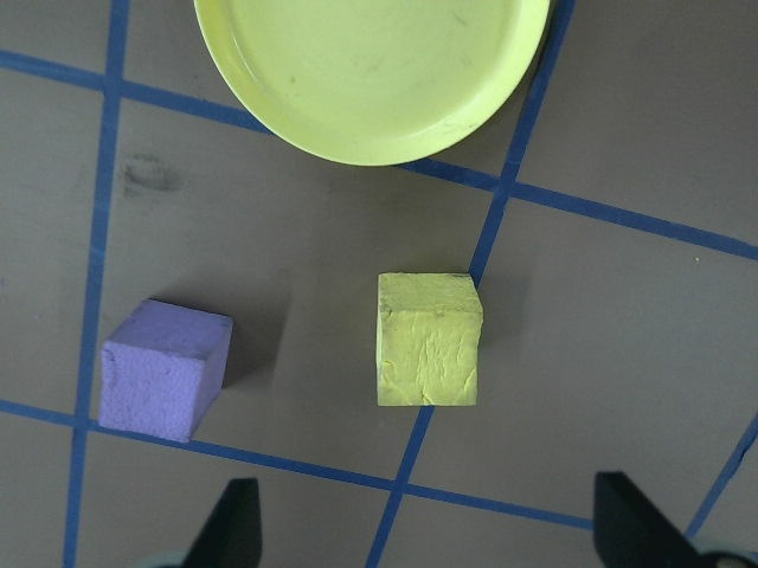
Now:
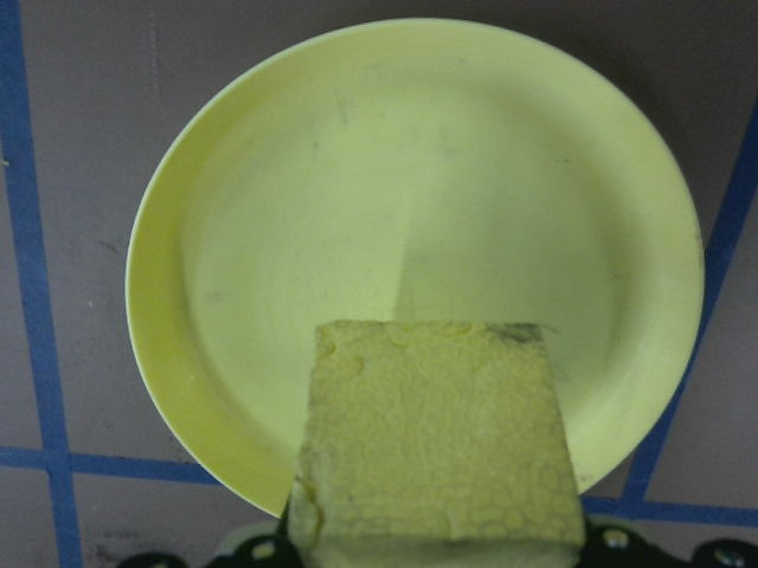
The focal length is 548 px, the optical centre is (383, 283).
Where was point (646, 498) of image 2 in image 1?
[517, 179]
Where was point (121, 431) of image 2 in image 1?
[162, 65]
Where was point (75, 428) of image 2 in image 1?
[130, 58]
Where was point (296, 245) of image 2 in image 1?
out of view
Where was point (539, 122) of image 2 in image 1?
out of view
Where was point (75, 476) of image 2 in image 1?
[123, 100]
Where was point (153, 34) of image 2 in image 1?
out of view
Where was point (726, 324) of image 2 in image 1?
[576, 39]
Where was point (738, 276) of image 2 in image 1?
[585, 2]
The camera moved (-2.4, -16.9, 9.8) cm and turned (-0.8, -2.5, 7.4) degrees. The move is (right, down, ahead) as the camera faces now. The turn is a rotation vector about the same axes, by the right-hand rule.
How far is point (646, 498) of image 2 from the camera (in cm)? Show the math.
Same point in image 1: (517, 179)
Lens distortion: small
Without the rotation = (517, 179) rotated by (0.8, 2.5, -7.4) degrees = (528, 152)
Parallax in y = 152 - 498 = -346 px
Pixels from centre = 152 - 283 = -131 px
Depth = (focal length * move down - pixels from centre * move ahead) / parallax = (548 * (-16.9) - (-131) * 9.8) / (-346) = (-9261.2 - (-1283.8)) / (-346) = -7977.4 / (-346) = 23.1 cm
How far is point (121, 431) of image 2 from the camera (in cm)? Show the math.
Same point in image 1: (162, 65)
Lens distortion: small
Without the rotation = (162, 65) rotated by (0.8, 2.5, -7.4) degrees = (162, 88)
Parallax in y = 88 - 431 = -343 px
Pixels from centre = 88 - 283 = -195 px
Depth = (focal length * move down - pixels from centre * move ahead) / parallax = (548 * (-16.9) - (-195) * 9.8) / (-343) = (-9261.2 - (-1911)) / (-343) = -7350.2 / (-343) = 21.4 cm
